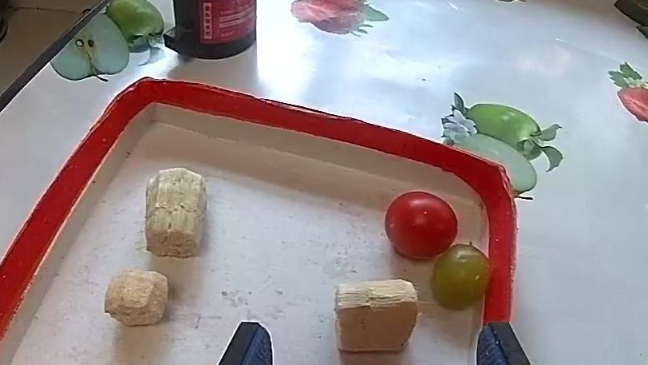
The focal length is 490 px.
Prompt: If a robot asked for the rightmost of the black jar and the green grape near <460, 275> picked the black jar, did it make a mistake?
Response: Yes

Prompt: If I flick the black jar sideways toward whichever left-or-right border of the image is closest, does it go right or left?
Response: Left

Prompt: Would lifting the green grape near <460, 275> straight up in the picture leave it on the right side of the image?
Response: Yes

Prompt: Taking image rows numbered from the top, is the row of the black jar minus the row of the green grape near <460, 275> positive or negative?
Response: Negative

